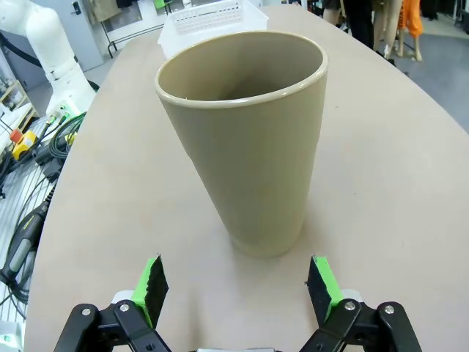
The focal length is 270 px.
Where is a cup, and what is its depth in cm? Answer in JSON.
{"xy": [249, 147], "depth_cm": 11.4}
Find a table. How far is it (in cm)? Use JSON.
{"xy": [388, 184], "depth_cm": 24.2}
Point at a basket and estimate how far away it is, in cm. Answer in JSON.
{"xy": [209, 16], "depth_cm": 62.4}
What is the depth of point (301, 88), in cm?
9.8
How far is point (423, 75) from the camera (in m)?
1.860
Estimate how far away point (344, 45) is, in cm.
46.9
